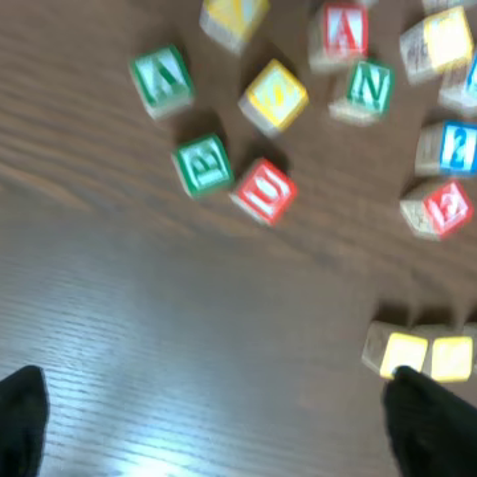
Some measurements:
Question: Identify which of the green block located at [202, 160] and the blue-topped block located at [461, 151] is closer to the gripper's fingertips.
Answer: the green block

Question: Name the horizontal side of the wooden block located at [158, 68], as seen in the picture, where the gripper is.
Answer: right

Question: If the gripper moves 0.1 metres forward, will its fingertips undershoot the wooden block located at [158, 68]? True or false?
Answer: true

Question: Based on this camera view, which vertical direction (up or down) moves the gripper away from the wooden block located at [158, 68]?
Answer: down

